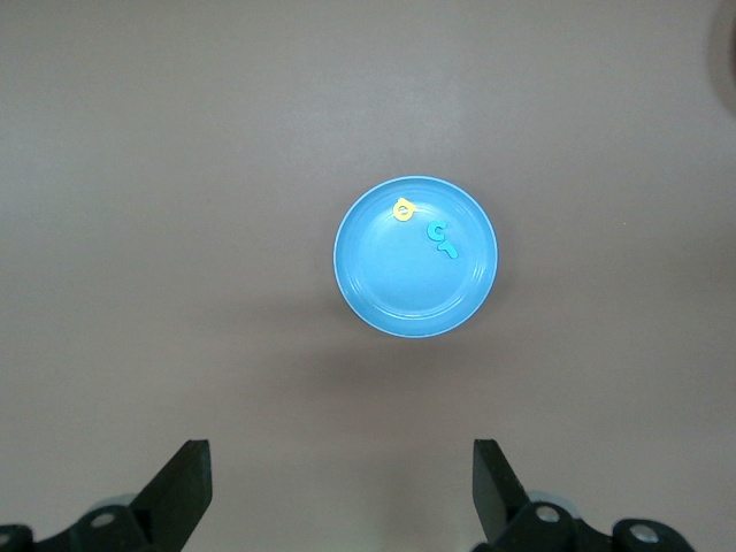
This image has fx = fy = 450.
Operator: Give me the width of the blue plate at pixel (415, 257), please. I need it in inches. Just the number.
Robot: 7.7
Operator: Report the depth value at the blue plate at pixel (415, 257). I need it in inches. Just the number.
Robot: 21.9
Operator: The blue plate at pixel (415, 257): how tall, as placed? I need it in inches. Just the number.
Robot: 0.8
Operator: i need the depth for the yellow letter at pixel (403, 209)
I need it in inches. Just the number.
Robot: 21.5
